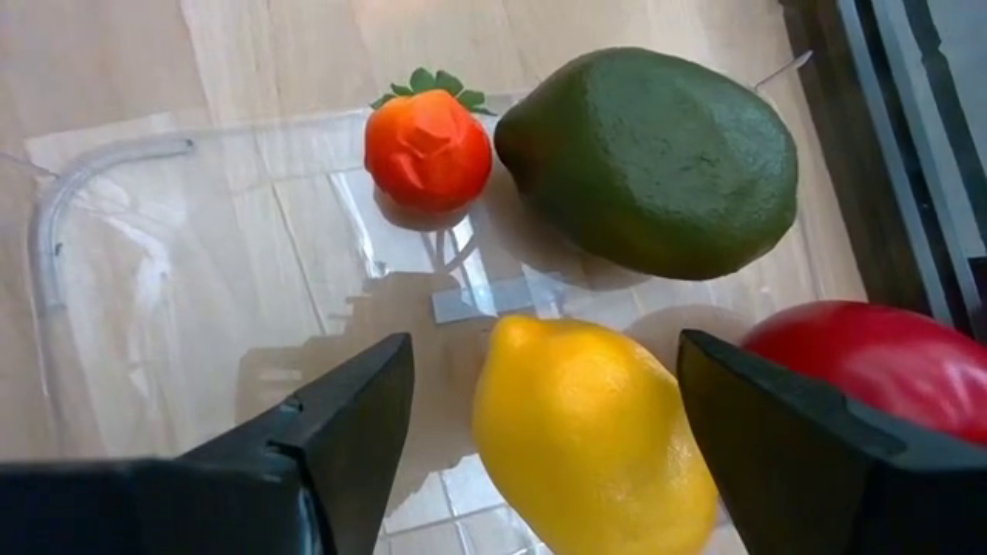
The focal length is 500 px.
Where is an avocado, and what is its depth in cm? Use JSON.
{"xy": [645, 147], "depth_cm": 11.2}
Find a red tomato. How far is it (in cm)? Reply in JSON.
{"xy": [902, 363], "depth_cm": 9.5}
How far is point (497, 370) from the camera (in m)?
0.11
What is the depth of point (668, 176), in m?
0.11
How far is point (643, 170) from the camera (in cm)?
11.1
